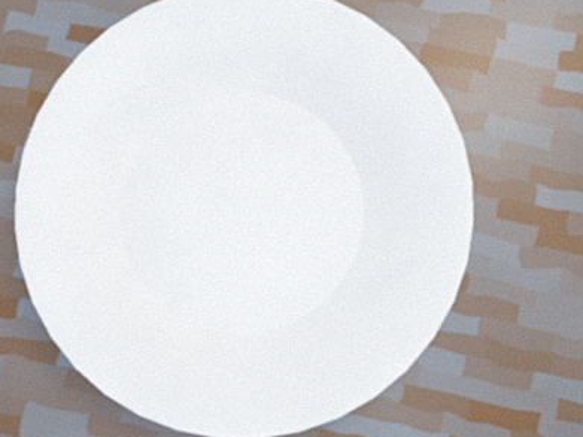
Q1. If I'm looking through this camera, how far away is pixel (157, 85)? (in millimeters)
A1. 273 mm.

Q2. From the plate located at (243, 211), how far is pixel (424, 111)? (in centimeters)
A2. 9.3 cm.

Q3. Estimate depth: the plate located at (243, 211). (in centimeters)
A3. 27.1 cm.

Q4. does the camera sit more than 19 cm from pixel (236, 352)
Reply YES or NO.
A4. YES.

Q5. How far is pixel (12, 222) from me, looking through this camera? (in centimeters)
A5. 27.2 cm.

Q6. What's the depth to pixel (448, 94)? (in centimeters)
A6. 28.4 cm.

